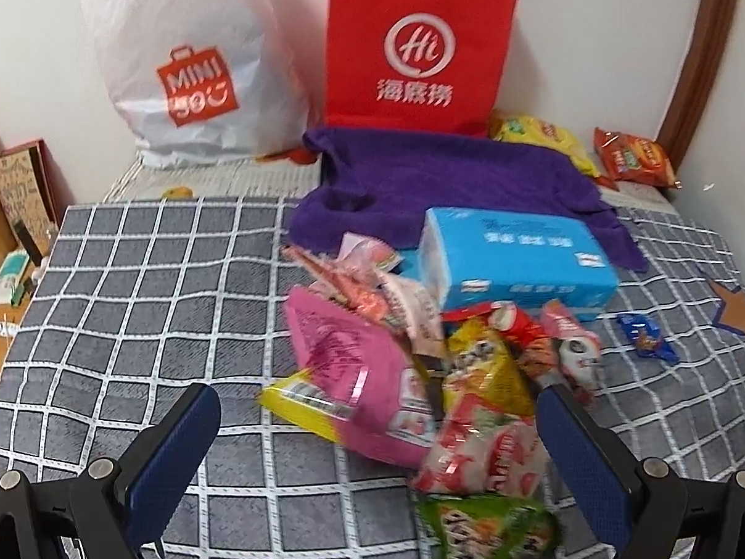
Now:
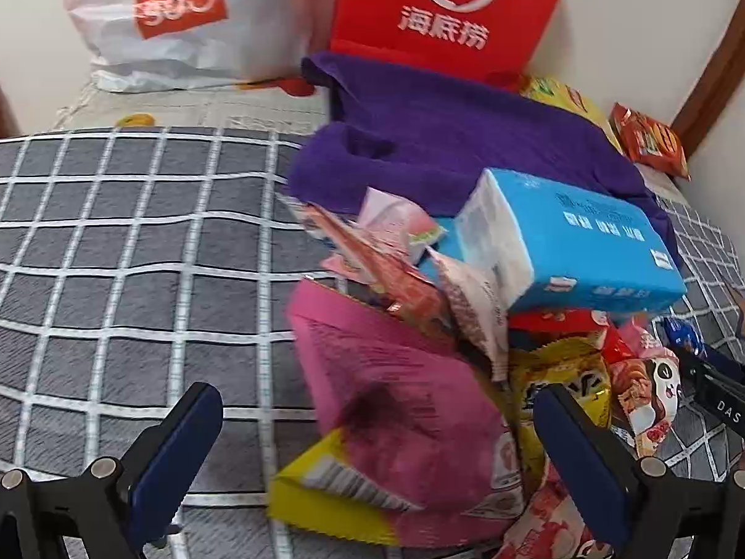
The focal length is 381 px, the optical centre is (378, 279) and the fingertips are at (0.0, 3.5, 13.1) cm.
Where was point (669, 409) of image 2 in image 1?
[581, 377]
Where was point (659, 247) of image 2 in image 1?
[591, 250]
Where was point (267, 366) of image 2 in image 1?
[270, 352]
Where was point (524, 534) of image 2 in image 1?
[437, 463]
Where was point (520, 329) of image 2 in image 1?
[450, 321]
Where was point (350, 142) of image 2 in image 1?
[334, 201]
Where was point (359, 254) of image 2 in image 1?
[330, 279]
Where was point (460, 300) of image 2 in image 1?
[396, 302]
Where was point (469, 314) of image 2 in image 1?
[401, 311]
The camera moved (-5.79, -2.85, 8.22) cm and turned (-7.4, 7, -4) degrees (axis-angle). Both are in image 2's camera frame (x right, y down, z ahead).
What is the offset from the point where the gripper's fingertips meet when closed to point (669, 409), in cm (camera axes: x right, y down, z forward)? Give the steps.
Same point in image 1: (581, 377)
Lens distortion: too large to triangulate
Estimated depth: about 15.1 cm
Right of the camera: about 15.7 cm
Down from the camera: about 7.0 cm
Offset = (right, down, depth) - fingertips = (15.7, 7.0, 15.1) - (0.0, 3.5, 13.1) = (15.7, 3.5, 2.0) cm
Between the fingers? no
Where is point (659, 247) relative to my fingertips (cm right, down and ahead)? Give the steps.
Same point in image 1: (591, 250)
Lens distortion: too large to triangulate
Estimated depth: about 22.2 cm
Right of the camera: about 20.6 cm
Down from the camera: about -2.4 cm
Offset = (right, down, depth) - fingertips = (20.6, -2.4, 22.2) - (0.0, 3.5, 13.1) = (20.6, -5.9, 9.1) cm
Between the fingers? no
